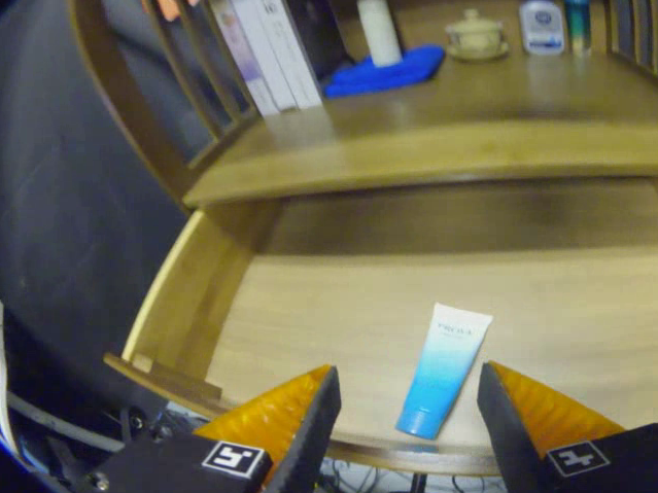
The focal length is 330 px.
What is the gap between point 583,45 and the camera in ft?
0.895

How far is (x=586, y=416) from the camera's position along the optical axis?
0.244 feet

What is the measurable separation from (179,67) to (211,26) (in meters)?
0.081

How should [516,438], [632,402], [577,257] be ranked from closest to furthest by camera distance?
[516,438]
[632,402]
[577,257]

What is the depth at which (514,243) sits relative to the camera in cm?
29.8

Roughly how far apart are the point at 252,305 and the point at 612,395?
0.367m

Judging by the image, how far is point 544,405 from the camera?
0.298ft

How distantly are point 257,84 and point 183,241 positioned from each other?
25.5 cm

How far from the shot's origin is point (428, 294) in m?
0.301

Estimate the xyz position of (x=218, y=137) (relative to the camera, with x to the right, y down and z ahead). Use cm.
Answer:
(-14.9, -15.4, 38.8)

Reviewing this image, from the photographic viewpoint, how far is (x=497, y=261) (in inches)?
11.53

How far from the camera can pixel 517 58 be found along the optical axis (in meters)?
0.296

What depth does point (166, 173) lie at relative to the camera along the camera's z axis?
0.319 m

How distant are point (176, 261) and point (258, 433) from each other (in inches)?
9.75

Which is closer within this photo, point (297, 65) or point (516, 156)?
point (516, 156)

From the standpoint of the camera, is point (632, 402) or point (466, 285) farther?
point (466, 285)

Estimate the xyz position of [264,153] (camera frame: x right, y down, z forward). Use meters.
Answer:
(-0.066, -0.099, 0.304)

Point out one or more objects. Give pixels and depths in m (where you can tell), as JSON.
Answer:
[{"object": "countertop", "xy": [469, 142], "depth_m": 0.201}, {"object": "tube", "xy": [443, 368]}]
